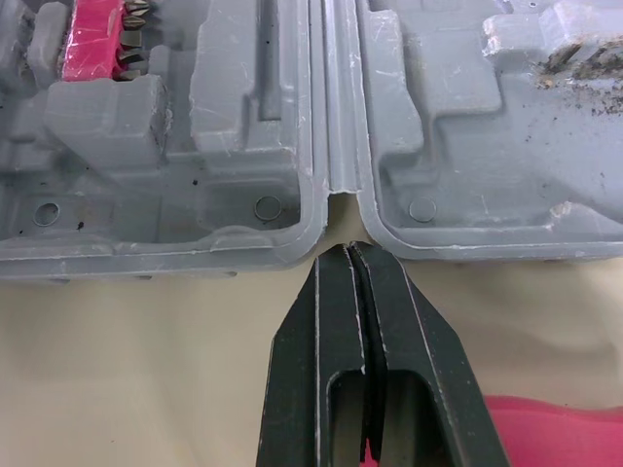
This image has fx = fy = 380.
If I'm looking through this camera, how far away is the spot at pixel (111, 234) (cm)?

I'd say 11.0 centimeters.

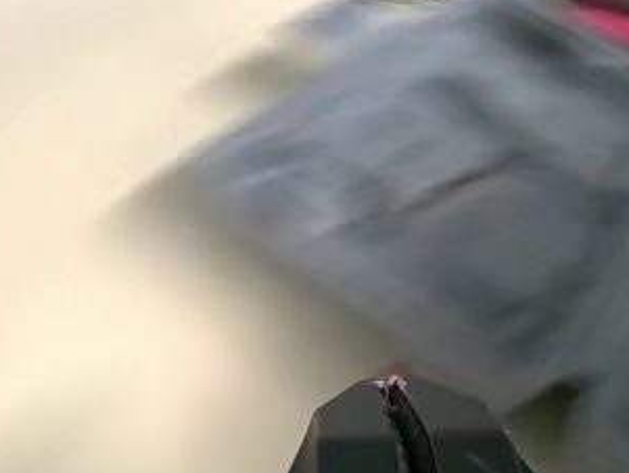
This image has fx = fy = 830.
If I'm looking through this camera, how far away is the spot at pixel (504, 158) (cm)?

I'd say 28.4 centimeters.

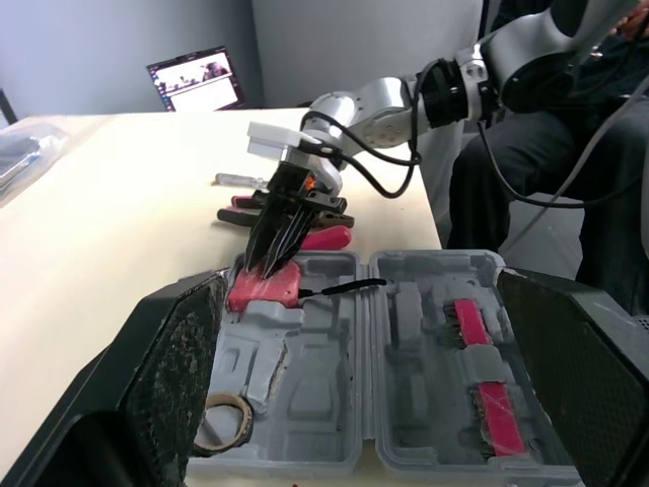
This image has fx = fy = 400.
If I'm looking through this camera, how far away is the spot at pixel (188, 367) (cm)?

I'd say 7.5 centimeters.

